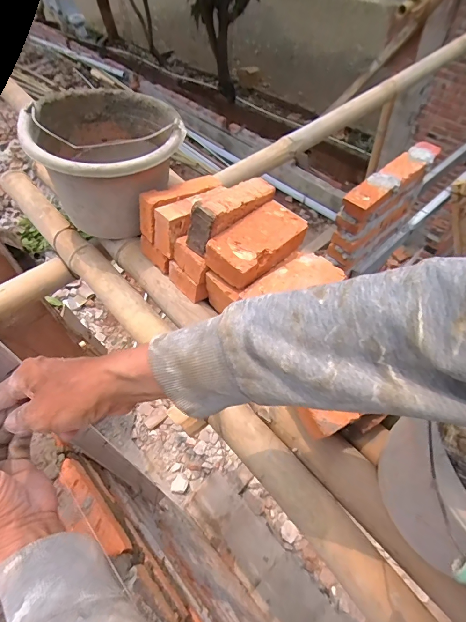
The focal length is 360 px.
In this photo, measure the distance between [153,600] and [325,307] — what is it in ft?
1.332

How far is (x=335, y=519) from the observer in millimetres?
443

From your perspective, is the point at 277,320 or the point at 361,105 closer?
the point at 277,320

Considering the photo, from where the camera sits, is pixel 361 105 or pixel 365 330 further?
pixel 361 105

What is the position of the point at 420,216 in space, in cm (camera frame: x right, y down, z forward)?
(73.9, -37.2, 140.8)

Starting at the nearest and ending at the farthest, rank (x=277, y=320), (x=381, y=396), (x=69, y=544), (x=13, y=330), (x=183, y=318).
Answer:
(x=381, y=396), (x=277, y=320), (x=69, y=544), (x=183, y=318), (x=13, y=330)

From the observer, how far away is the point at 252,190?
0.578 m

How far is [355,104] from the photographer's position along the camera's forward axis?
1.190m

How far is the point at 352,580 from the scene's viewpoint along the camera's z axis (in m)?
0.407

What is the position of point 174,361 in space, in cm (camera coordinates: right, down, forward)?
(-4.4, 3.8, 26.8)

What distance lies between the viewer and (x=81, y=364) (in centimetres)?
30.7

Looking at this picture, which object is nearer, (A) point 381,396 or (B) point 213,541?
(A) point 381,396

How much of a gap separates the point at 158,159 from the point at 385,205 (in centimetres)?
80.6

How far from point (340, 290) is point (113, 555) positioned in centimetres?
41.7

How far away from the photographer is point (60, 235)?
0.734 m

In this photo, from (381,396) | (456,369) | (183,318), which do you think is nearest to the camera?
(456,369)

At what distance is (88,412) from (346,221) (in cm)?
100.3

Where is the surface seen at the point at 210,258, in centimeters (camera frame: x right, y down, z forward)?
(-3.4, -7.9, 54.0)

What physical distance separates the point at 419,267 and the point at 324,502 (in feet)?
1.188

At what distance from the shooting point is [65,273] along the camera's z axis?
0.781 metres

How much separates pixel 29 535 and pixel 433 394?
0.335 metres

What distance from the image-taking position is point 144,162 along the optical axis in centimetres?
57.9

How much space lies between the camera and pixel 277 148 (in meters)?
1.056
